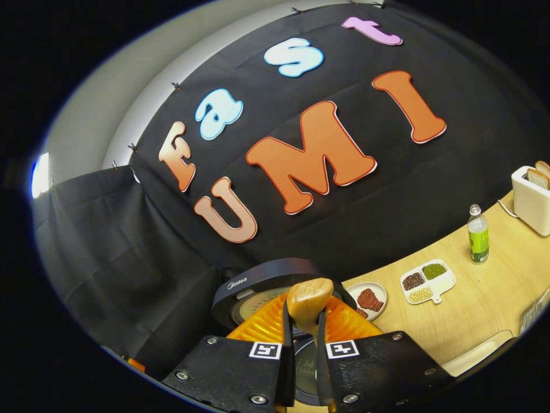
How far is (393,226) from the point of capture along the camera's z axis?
538 millimetres

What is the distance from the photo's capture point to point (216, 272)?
103.8 cm

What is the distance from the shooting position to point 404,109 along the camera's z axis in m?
0.39

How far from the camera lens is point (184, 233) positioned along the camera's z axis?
1.00 m

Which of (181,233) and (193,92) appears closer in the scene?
(193,92)

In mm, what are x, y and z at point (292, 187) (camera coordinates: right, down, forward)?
(59, -75, 626)

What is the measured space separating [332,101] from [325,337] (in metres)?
0.62

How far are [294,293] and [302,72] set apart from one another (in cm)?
68.3

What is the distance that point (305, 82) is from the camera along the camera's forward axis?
1.548 feet

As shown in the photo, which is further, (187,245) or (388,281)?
(187,245)

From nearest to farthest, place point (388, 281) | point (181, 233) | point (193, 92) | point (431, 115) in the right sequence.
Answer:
point (431, 115) → point (388, 281) → point (193, 92) → point (181, 233)

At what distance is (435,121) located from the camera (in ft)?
1.15

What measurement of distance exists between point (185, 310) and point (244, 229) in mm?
653

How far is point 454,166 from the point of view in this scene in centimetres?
37.0

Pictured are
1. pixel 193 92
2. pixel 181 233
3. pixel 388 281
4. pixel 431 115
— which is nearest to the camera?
pixel 431 115

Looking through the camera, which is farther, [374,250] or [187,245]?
[187,245]

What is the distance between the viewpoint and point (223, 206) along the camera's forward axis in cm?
78.7

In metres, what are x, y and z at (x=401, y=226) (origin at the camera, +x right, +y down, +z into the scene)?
(0.438, 0.077, 0.524)

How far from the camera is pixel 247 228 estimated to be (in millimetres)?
777

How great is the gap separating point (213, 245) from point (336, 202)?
0.70 metres

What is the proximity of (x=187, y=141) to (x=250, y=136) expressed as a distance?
354mm

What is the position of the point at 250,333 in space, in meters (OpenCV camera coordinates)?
(-0.017, 0.079, 0.078)

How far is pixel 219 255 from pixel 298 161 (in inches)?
28.39
